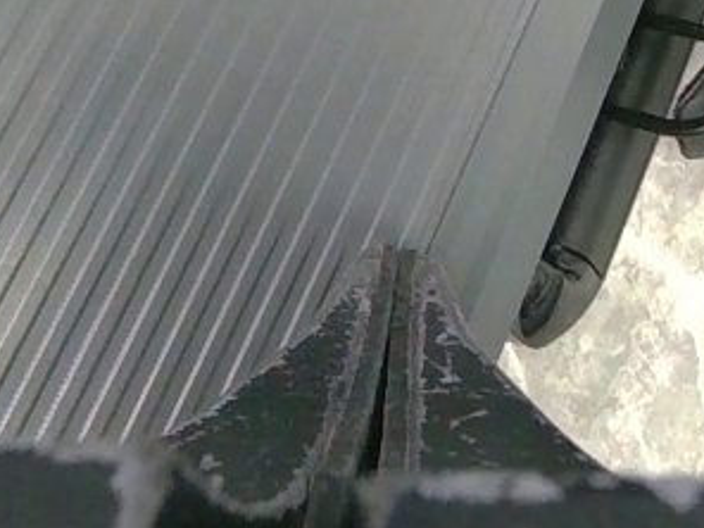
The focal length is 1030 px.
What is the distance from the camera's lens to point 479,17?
159 mm

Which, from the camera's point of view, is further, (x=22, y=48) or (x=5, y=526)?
(x=22, y=48)

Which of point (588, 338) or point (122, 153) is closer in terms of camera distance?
point (122, 153)

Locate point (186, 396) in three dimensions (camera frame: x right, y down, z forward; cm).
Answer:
(-2.2, 1.8, 14.7)

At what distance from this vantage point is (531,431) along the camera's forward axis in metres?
0.08

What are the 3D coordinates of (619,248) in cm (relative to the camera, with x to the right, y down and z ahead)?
(7.4, -0.4, 28.1)

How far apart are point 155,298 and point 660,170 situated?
18.3cm

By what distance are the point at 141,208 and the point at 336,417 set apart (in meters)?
0.07

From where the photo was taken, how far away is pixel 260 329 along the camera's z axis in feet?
0.49

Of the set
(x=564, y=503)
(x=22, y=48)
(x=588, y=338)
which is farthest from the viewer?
(x=588, y=338)

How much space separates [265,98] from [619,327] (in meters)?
0.16

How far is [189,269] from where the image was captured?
0.483 ft

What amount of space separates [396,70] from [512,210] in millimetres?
28

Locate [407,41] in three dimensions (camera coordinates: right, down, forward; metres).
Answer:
(0.009, -0.034, 0.156)

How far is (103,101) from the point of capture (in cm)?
14.4

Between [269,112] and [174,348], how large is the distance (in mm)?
36

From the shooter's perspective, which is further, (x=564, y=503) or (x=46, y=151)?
(x=46, y=151)

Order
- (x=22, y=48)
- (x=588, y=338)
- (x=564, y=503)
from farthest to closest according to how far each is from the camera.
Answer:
1. (x=588, y=338)
2. (x=22, y=48)
3. (x=564, y=503)

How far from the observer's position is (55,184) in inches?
5.61

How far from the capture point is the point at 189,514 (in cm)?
4.1

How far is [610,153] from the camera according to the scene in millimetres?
263

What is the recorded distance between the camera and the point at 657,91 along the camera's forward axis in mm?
261

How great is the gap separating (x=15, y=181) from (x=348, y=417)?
0.242ft
